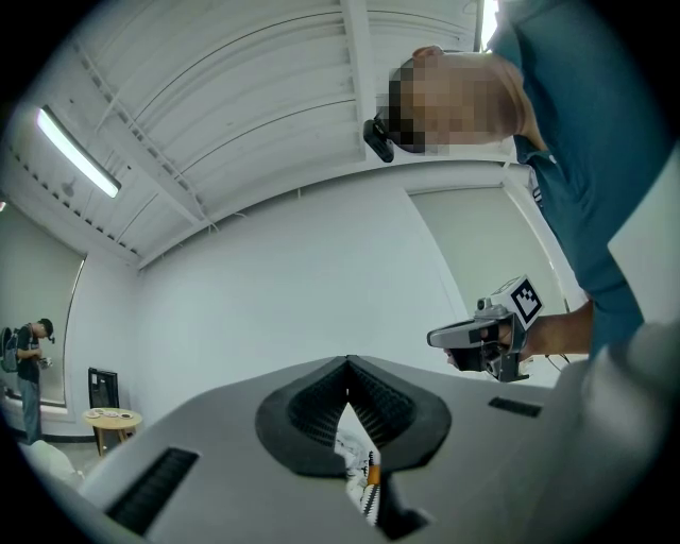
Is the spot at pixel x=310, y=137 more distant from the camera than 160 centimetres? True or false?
False.
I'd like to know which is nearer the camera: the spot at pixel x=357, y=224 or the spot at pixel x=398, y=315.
The spot at pixel x=398, y=315.
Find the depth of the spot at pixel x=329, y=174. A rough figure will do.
126 centimetres.
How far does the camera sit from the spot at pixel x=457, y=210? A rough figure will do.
121 centimetres.
